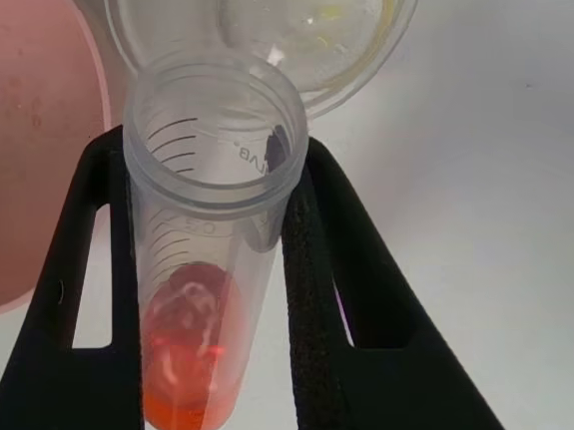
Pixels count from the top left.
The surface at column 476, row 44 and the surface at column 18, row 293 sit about 20 centimeters from each other.
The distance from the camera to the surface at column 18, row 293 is 23 centimeters.
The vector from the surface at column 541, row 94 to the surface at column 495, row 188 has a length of 4 centimeters.
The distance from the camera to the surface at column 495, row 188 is 27 centimeters.
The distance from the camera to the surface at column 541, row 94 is 26 centimeters.
